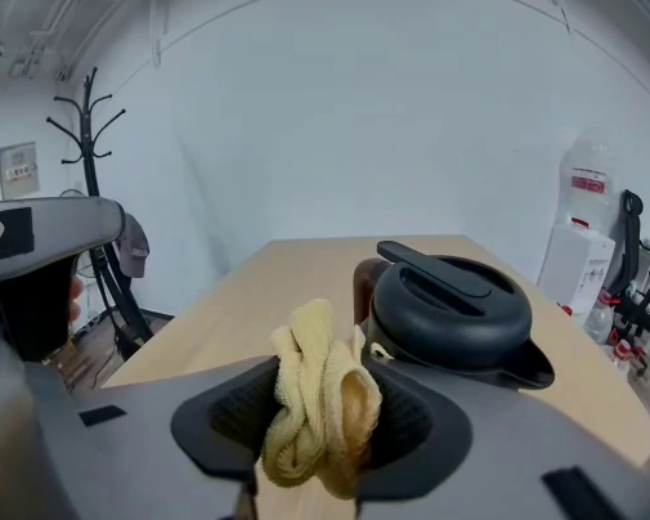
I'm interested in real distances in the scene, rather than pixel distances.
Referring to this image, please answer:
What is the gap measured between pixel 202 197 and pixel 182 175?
22.1 cm

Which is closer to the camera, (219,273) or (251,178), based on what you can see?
(251,178)

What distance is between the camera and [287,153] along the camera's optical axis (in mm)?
887

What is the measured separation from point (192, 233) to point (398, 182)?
1292 mm

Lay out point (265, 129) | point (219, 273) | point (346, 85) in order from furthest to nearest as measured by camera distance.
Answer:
1. point (219, 273)
2. point (265, 129)
3. point (346, 85)

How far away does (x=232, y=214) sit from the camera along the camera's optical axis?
1.061 m

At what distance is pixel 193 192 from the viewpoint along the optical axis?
1.046m

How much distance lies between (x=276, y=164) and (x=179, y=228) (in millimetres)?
854

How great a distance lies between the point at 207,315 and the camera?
0.469 meters

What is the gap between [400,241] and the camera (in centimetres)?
86.0

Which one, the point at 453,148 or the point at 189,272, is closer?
the point at 453,148

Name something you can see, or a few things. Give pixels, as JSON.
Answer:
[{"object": "bunched yellow cloth", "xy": [318, 402]}, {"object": "kettle", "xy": [449, 313]}]

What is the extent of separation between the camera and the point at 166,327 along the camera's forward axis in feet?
1.381

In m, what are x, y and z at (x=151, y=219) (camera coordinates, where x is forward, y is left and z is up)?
(1.197, 1.346, 0.316)

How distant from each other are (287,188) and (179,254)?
0.992 m

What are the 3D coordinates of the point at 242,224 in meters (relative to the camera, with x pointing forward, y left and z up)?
(1.075, 0.478, 0.206)

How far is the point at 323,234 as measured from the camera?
102.1 cm

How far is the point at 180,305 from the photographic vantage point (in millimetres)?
1463
